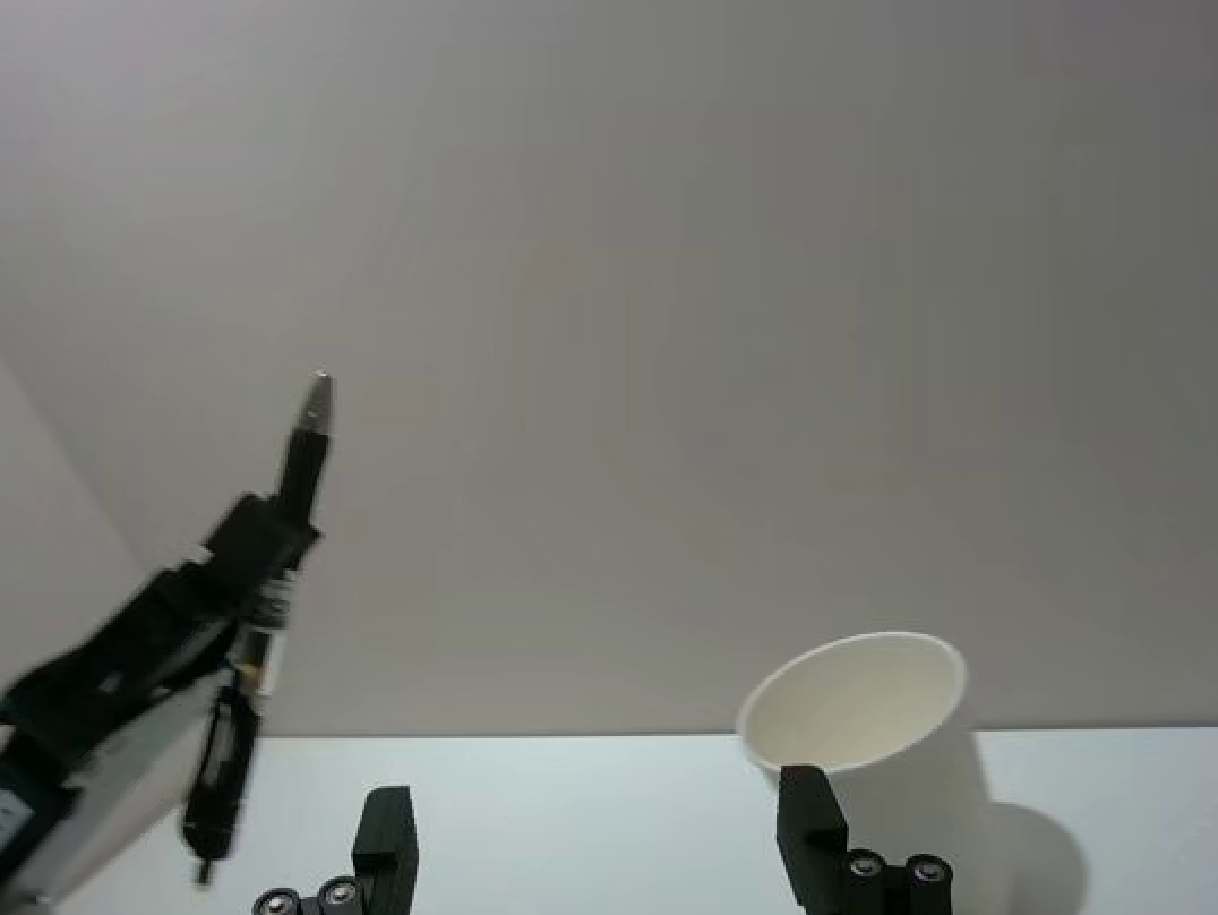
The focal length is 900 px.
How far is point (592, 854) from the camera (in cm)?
53.7
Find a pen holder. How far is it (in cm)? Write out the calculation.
Pixel: (875, 725)
Edges: (800, 657), (1004, 847)
Size in the image = √((1004 − 800)² + (847 − 657)²) = 279 px
Actual size ≈ 10.9 cm
Distance = focal length × actual size ÷ size in the image = 900 × 10.9 ÷ 279 = 35.2 cm
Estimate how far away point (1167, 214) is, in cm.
31.0
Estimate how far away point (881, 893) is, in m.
0.143
